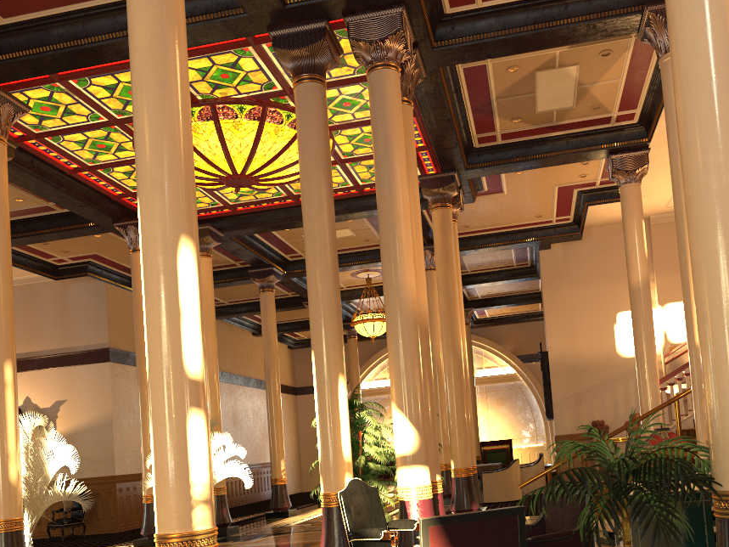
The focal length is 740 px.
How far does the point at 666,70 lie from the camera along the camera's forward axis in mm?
8504

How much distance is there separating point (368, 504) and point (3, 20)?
6532 mm

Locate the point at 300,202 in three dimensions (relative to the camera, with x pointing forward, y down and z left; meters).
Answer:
(14.59, -1.30, 1.22)

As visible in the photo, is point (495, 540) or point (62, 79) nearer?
point (495, 540)

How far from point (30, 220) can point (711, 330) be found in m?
13.4

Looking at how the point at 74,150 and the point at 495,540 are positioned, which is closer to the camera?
the point at 495,540

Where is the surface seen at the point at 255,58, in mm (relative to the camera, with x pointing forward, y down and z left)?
(9669, -2543, 1328)

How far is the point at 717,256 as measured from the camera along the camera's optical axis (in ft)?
12.6

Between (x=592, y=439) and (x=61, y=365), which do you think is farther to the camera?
(x=61, y=365)

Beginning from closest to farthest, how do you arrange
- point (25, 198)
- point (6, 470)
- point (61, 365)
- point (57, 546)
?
1. point (6, 470)
2. point (25, 198)
3. point (57, 546)
4. point (61, 365)

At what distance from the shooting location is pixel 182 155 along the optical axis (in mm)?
4805

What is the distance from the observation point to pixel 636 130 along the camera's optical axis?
12259 millimetres

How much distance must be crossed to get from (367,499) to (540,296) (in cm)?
1951

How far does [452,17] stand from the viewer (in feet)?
29.6

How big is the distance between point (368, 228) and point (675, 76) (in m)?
12.5

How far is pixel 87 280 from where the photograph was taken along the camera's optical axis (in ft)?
60.1

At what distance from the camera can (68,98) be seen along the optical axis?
10326mm

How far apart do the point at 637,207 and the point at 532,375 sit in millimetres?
16714

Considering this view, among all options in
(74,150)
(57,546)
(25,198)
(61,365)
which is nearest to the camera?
(74,150)

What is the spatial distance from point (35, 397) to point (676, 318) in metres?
15.3

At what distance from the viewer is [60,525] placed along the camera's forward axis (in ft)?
51.9

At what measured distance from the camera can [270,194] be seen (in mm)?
14164

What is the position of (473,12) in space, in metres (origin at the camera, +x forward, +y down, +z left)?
(8.98, -2.91, -1.21)
